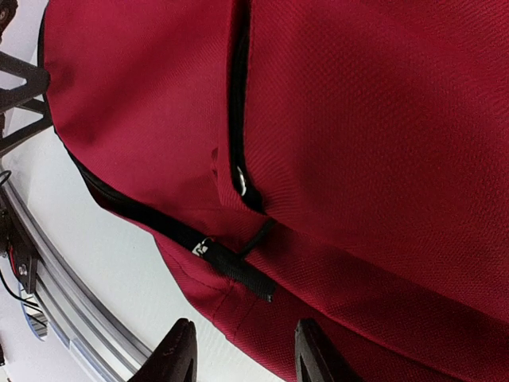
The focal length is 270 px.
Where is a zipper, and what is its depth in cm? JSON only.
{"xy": [250, 195], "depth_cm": 10.0}
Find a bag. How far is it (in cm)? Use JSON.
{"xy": [338, 216], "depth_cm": 8.7}
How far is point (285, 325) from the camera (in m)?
0.11
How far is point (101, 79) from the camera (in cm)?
13.8
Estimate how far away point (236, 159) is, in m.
0.10
